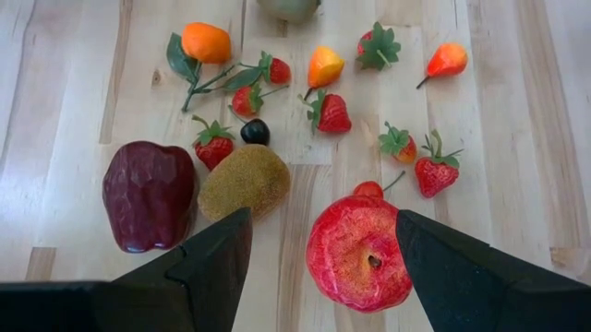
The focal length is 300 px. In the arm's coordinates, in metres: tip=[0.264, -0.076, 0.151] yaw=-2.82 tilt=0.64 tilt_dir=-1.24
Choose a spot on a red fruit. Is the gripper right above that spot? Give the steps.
Red fruit: pixel (354, 256)
Spot straight below the gripper: (315, 238)
Offset right in the picture ≈ 0.023 m
Offset up in the picture ≈ -0.013 m
Picture right, in the arm's axes = (cos(yaw), sin(yaw)) = (cos(-2.82), sin(-2.82)) = (-0.949, -0.316)
Picture up, in the arm's axes = (-sin(yaw), cos(yaw)) = (0.316, -0.949)
Move = offset right * picture right + offset up * picture up = 0.023 * (-0.949, -0.316) + (-0.013) * (0.316, -0.949) = (-0.026, 0.005) m
Goal = tip + move = (0.264, -0.076) + (-0.026, 0.005) = (0.238, -0.071) m
Length of the move = sqrt((-0.026)^2 + 0.005^2) = 0.026 m
Lined up (within 0.02 m)? 0.026 >= 0.02, so no
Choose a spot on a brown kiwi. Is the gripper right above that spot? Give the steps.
Brown kiwi: pixel (249, 181)
Spot straight below the gripper: (315, 238)
Offset right in the picture ≈ -0.046 m
Offset up in the picture ≈ 0.040 m
Picture right, in the arm's axes = (cos(yaw), sin(yaw)) = (cos(-2.82), sin(-2.82)) = (-0.949, -0.316)
Picture up, in the arm's axes = (-sin(yaw), cos(yaw)) = (0.316, -0.949)
Move = offset right * picture right + offset up * picture up = -0.046 * (-0.949, -0.316) + 0.040 * (0.316, -0.949) = (0.056, -0.023) m
Goal = tip + move = (0.264, -0.076) + (0.056, -0.023) = (0.320, -0.099) m
Length of the move = sqrt(0.056^2 + (-0.023)^2) = 0.061 m
Lined up (within 0.02 m)? 0.061 >= 0.02, so no
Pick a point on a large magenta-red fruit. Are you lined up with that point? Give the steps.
Large magenta-red fruit: pixel (150, 176)
Spot straight below the gripper: (315, 238)
Offset right in the picture ≈ -0.115 m
Offset up in the picture ≈ 0.041 m
Picture right, in the arm's axes = (cos(yaw), sin(yaw)) = (cos(-2.82), sin(-2.82)) = (-0.949, -0.316)
Picture up, in the arm's axes = (-sin(yaw), cos(yaw)) = (0.316, -0.949)
Move = offset right * picture right + offset up * picture up = -0.115 * (-0.949, -0.316) + 0.041 * (0.316, -0.949) = (0.122, -0.003) m
Goal = tip + move = (0.264, -0.076) + (0.122, -0.003) = (0.386, -0.079) m
Length of the move = sqrt(0.122^2 + (-0.003)^2) = 0.122 m
Lined up (within 0.02 m)? 0.122 >= 0.02, so no
